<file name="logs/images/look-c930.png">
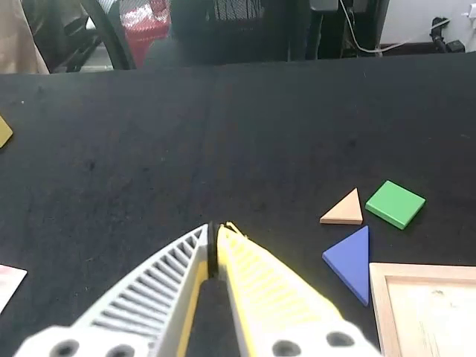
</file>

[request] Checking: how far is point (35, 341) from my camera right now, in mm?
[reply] The range from the camera to point (35, 341) is 69 mm.
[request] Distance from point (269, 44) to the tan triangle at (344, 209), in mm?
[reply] The 3D distance between the tan triangle at (344, 209) and point (269, 44) comes to 619 mm.
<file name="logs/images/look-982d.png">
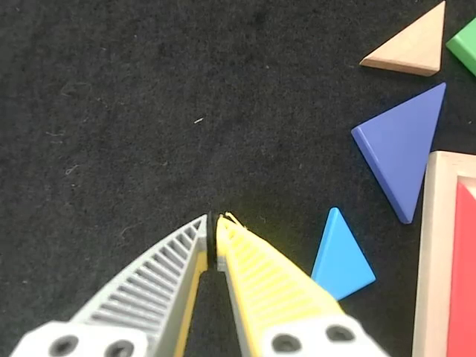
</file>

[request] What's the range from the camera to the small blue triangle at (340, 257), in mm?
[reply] The distance between the camera and the small blue triangle at (340, 257) comes out to 142 mm.
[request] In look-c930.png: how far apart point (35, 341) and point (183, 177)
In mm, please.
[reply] The vector from point (35, 341) to point (183, 177) has a length of 290 mm.
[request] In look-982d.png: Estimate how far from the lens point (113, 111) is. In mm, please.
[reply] The depth of point (113, 111) is 158 mm.
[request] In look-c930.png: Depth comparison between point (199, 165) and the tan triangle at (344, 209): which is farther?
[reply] For point (199, 165) versus the tan triangle at (344, 209), the deeper object is point (199, 165).
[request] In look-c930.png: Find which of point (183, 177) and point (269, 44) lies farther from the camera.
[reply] Of point (183, 177) and point (269, 44), the one farther from the camera is point (269, 44).
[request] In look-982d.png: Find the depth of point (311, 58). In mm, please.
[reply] Point (311, 58) is at a depth of 163 mm.
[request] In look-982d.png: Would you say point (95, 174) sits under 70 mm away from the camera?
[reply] No.
